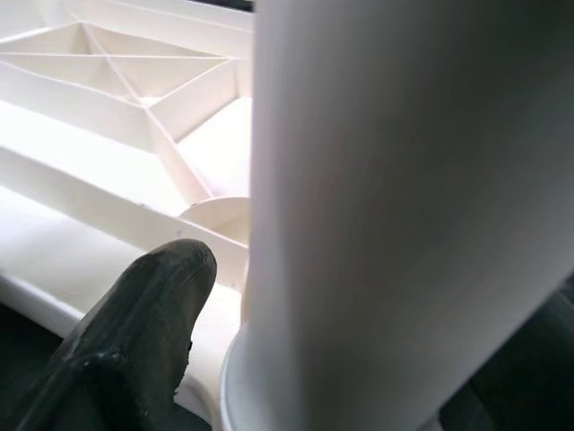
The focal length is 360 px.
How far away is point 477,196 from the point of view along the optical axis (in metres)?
0.05

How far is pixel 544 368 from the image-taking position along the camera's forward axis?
0.06 m

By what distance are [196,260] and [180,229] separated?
0.217 ft

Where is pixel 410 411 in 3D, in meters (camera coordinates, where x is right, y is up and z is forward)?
(0.023, -0.037, 0.066)

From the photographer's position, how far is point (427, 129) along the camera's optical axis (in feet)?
0.15

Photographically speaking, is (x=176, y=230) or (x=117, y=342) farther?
(x=176, y=230)

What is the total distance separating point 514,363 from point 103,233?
15.8 cm

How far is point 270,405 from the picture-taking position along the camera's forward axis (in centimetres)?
7.3

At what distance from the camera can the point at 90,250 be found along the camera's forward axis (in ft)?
0.51

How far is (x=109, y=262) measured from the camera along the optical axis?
150 millimetres

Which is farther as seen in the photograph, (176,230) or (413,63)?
(176,230)

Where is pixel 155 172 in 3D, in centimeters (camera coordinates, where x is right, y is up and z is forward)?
(-7.1, 2.0, 19.7)

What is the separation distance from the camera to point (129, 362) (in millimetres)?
56

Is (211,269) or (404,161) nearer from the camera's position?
(404,161)

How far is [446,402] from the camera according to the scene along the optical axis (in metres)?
0.07

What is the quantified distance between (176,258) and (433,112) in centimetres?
5.6

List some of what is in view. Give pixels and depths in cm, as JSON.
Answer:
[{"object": "leg", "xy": [403, 206], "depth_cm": 5.0}]
